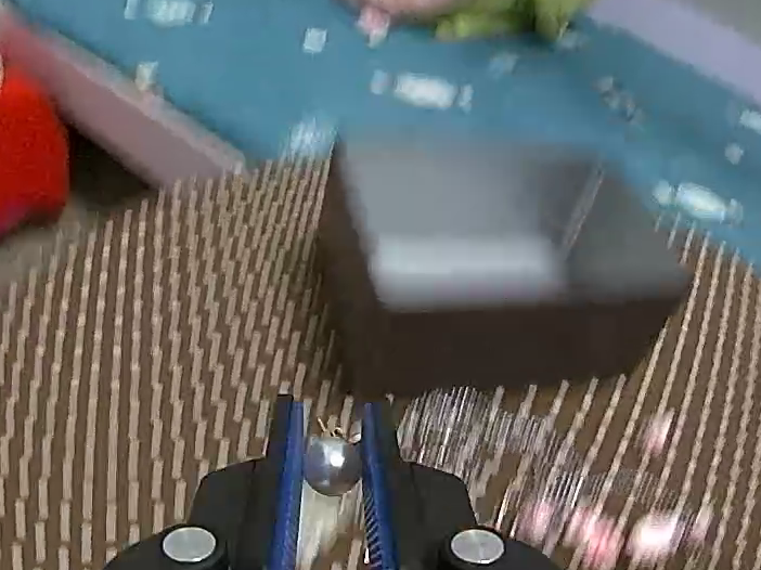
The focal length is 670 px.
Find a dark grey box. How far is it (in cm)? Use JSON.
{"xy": [471, 263], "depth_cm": 23.4}
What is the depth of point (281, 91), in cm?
102.0
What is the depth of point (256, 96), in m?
1.002
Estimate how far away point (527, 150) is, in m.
0.305
